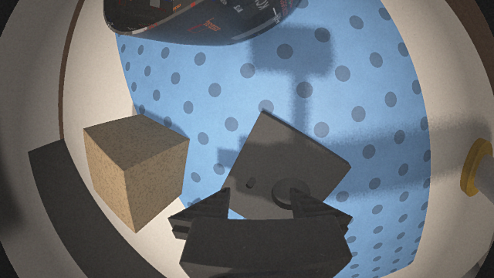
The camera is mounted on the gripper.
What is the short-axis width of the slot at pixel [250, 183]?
0.7 cm
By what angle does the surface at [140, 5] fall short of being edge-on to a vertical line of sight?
6 degrees
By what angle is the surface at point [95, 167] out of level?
0 degrees
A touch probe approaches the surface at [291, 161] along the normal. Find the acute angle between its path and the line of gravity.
0 degrees
